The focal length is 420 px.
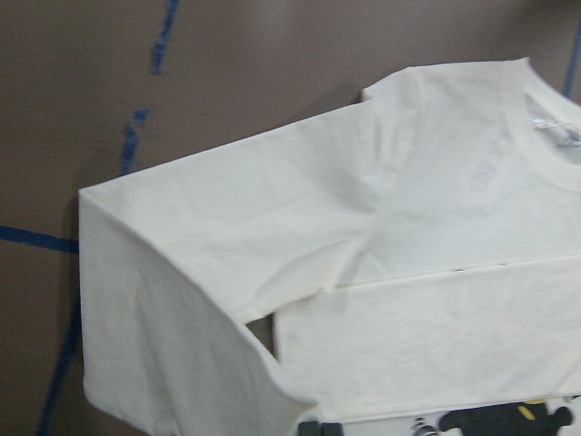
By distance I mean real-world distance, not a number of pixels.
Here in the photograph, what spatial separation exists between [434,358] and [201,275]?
22.8 cm

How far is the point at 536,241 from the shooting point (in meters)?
0.427

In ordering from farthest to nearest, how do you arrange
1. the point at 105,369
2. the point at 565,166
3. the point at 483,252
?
the point at 565,166
the point at 483,252
the point at 105,369

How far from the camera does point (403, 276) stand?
1.266 feet

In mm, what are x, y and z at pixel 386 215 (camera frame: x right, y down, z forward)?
(86, -4, 382)

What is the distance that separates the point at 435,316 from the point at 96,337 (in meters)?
0.287

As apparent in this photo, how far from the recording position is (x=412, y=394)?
38.8 centimetres

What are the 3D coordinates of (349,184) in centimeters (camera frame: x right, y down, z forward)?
(5.1, -3.1, 37.3)

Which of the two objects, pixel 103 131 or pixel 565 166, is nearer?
pixel 103 131

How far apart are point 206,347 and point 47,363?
0.521ft

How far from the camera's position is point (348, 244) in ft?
1.212

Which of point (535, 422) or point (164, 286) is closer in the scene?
point (164, 286)

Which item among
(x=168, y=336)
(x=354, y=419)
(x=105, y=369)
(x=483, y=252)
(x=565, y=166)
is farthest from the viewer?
(x=565, y=166)

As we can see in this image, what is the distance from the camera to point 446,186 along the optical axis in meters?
0.399

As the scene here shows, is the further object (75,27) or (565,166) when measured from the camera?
(565,166)

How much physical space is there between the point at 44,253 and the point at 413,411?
0.339 meters

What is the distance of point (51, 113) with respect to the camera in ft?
1.021

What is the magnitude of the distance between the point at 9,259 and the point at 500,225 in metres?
0.424

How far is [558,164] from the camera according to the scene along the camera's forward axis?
0.434m

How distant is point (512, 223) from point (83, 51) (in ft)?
1.348

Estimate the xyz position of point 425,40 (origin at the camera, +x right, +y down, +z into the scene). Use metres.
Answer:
(0.125, -0.168, 0.394)

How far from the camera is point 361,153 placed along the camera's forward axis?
37.6cm

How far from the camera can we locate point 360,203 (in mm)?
375
